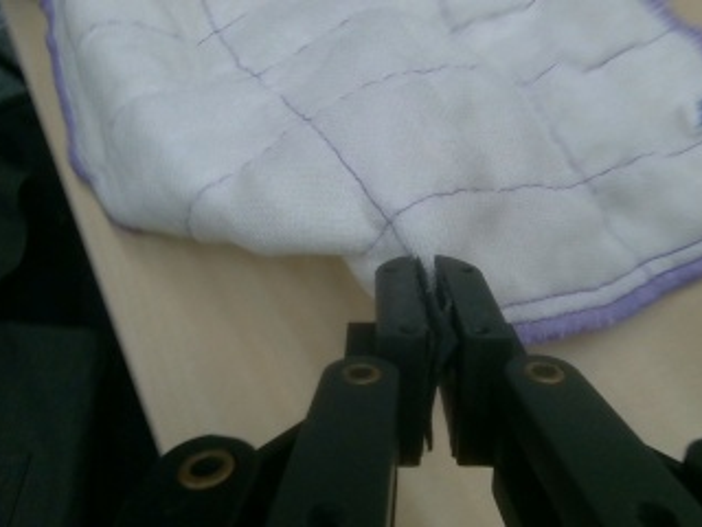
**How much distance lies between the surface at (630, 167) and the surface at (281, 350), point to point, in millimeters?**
roughly 136 millimeters

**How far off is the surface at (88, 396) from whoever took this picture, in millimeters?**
Roughly 251 millimeters from the viewpoint.

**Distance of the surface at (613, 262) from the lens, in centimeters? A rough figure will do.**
Roughly 15 centimeters from the viewpoint.

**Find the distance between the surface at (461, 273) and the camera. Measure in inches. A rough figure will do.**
4 inches.

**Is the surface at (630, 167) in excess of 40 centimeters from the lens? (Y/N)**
N.

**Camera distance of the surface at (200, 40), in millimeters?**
Depth: 204 millimeters.

